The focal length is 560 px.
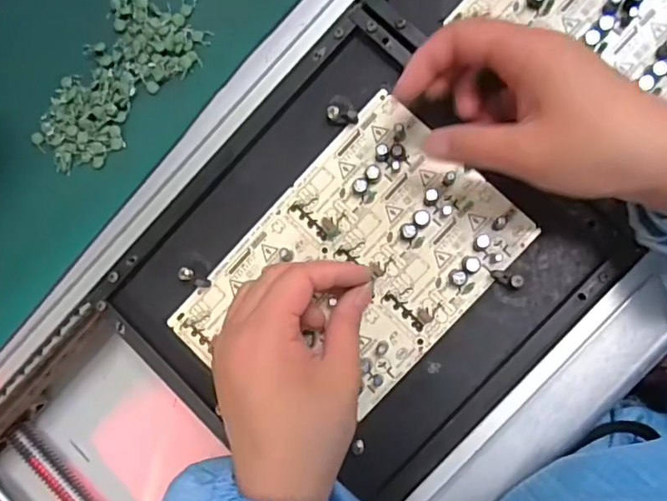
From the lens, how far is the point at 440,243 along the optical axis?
352mm

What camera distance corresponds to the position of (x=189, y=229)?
0.380 m

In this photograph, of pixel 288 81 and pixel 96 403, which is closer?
pixel 288 81

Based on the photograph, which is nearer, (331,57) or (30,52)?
(331,57)

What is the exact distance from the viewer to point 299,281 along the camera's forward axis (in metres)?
0.296

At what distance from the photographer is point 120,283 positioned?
37.6 centimetres

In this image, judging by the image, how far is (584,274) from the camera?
0.336 meters

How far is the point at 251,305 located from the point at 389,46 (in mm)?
185

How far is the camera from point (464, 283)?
34.0 cm

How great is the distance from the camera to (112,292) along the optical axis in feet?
1.230

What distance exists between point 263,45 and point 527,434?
29.5 centimetres

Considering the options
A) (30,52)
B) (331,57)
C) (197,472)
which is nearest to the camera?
(197,472)

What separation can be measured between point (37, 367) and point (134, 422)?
4.97 inches

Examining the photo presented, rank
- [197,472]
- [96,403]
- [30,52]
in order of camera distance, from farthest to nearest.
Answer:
[96,403]
[30,52]
[197,472]

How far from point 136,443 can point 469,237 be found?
0.348m

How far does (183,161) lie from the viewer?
0.379 m

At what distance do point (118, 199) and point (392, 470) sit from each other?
0.824ft

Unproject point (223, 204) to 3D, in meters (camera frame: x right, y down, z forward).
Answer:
(-0.073, -0.031, 0.378)

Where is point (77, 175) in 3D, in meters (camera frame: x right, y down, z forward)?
(-0.175, -0.051, 0.389)

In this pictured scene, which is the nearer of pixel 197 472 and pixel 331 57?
pixel 197 472

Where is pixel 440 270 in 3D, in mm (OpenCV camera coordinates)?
(67, 13, 351)

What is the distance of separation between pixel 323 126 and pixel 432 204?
0.088m

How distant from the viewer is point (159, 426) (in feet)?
1.632
